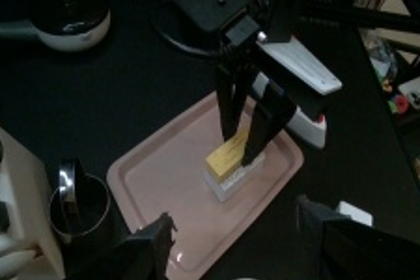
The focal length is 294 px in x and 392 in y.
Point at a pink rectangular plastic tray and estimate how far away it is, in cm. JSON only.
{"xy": [159, 178], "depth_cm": 39.9}
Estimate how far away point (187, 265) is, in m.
0.338
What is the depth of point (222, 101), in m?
0.303
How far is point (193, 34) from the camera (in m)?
0.188
